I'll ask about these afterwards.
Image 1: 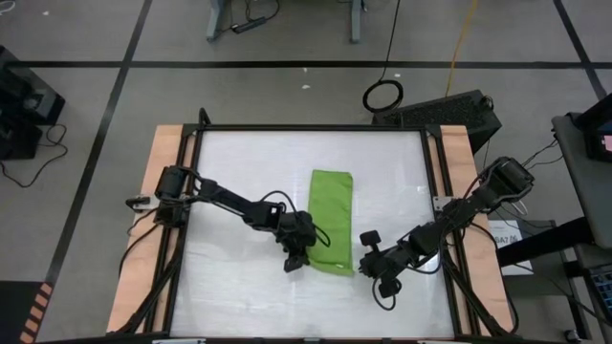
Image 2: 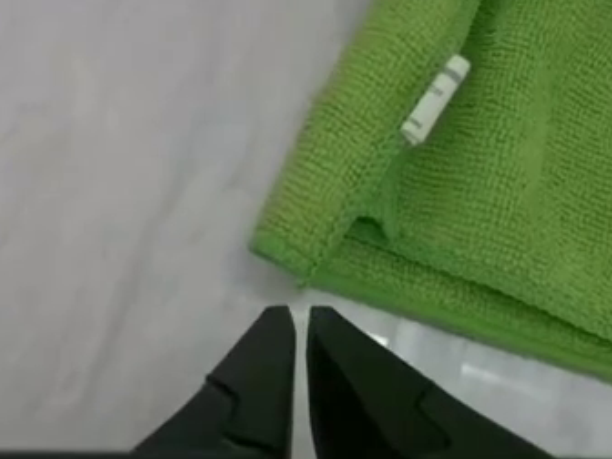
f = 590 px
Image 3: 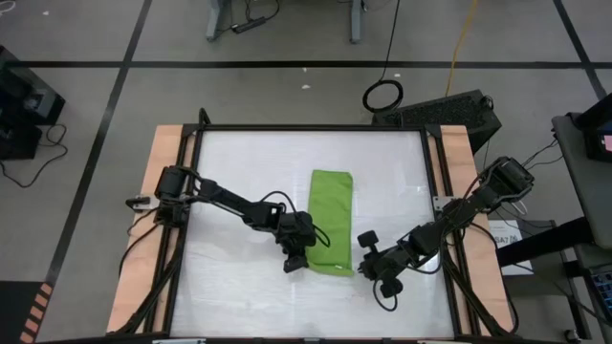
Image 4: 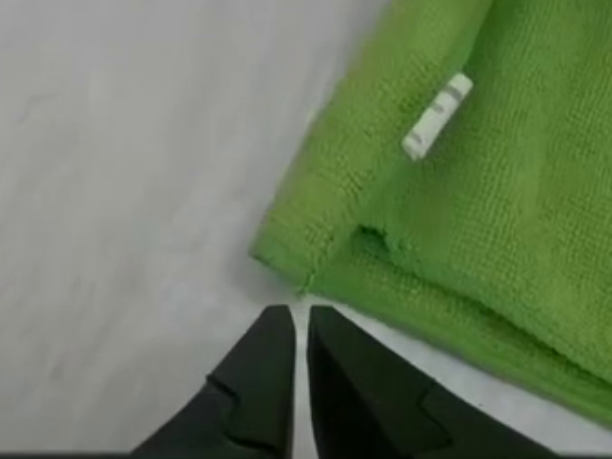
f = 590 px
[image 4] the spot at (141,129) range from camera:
153 millimeters
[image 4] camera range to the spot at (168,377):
138 millimeters
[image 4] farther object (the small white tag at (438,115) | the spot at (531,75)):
the spot at (531,75)
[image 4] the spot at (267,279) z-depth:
150 millimeters
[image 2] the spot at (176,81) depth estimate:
159 millimeters
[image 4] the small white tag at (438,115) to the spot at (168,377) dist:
93 millimeters
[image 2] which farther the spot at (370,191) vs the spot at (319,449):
the spot at (370,191)
